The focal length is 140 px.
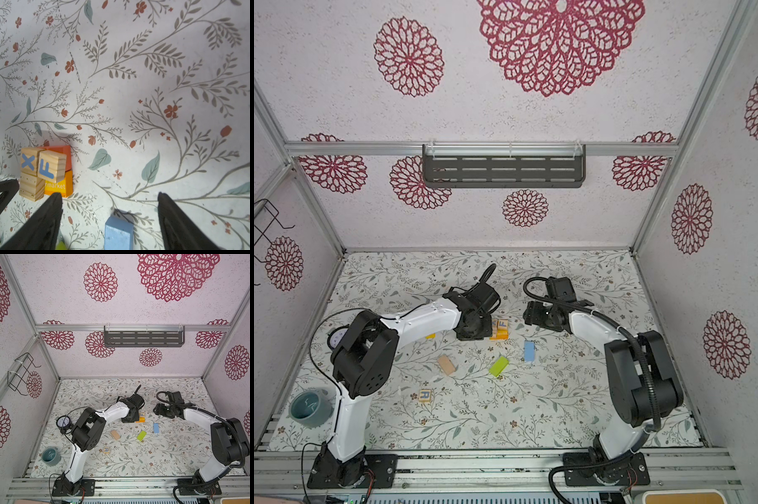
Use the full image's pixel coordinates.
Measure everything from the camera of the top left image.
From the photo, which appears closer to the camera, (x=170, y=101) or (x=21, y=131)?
(x=170, y=101)

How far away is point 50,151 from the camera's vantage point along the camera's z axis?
16.2cm

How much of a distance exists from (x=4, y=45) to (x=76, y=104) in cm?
19.5

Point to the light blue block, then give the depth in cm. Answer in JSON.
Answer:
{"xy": [118, 231], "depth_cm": 14.8}

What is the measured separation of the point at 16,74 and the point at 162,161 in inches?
10.28

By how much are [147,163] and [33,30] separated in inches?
10.04

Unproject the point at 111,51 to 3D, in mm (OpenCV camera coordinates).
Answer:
(-17, -83, 167)

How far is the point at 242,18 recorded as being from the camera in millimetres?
131

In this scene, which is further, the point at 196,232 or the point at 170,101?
the point at 170,101

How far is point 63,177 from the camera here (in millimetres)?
163

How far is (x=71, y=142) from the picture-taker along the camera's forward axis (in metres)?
0.18

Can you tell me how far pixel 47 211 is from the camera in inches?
2.82

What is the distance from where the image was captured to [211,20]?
138mm

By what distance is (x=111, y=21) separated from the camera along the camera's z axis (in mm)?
167

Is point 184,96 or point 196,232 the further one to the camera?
point 184,96

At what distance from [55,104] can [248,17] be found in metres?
0.22

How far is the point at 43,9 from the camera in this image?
0.20 meters

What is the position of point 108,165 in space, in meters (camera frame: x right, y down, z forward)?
(-0.020, 0.045, 0.167)
